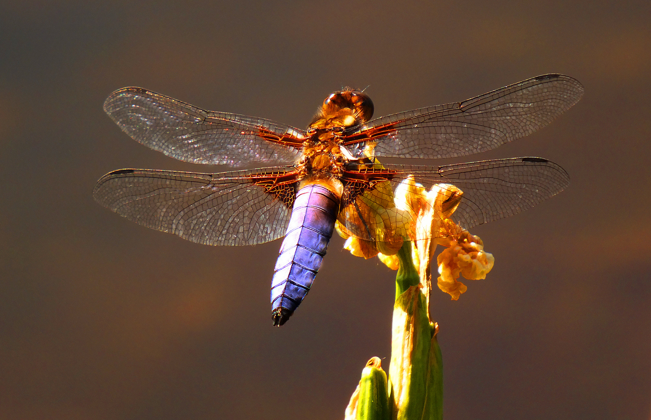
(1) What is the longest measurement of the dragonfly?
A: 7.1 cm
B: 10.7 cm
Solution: A
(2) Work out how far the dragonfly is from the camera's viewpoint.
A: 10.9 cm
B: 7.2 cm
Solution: A
